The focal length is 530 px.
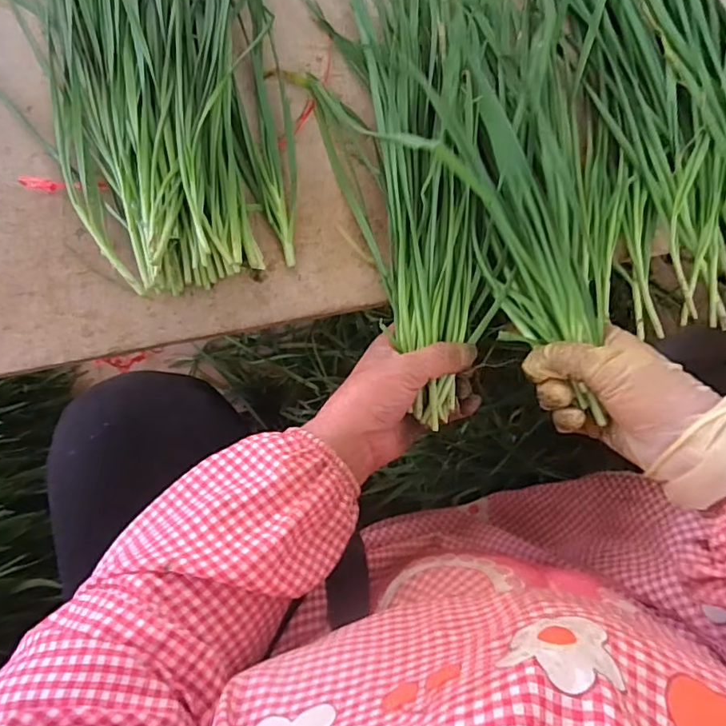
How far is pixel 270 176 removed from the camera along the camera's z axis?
0.403 m

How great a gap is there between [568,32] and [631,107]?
8.8cm

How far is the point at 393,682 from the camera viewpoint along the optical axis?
0.767 feet

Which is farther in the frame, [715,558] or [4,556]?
[4,556]

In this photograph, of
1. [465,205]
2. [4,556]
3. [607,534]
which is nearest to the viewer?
[465,205]

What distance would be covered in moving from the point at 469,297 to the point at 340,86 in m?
0.224

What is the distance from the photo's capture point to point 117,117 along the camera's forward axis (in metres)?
0.379

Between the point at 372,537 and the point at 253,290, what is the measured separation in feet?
0.727

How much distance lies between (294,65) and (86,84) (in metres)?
0.175

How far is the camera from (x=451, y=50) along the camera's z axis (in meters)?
0.382

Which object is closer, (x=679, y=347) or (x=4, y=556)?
(x=4, y=556)

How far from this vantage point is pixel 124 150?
0.370m

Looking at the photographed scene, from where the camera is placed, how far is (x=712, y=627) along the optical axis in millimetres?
345

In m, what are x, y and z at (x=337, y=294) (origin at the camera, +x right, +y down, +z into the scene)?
(-0.021, -0.054, 0.402)

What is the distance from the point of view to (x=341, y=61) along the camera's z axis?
17.16 inches

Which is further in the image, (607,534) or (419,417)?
(607,534)

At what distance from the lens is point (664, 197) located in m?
0.402

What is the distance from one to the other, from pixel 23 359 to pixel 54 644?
0.222 metres

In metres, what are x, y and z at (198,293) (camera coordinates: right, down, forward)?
(-0.128, -0.055, 0.398)

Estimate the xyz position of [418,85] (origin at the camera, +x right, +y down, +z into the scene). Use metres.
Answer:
(0.043, -0.214, 0.391)

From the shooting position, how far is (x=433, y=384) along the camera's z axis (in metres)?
0.362

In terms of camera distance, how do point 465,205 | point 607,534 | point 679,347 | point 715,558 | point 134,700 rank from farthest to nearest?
point 679,347, point 607,534, point 465,205, point 715,558, point 134,700

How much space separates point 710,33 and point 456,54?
20.0 centimetres
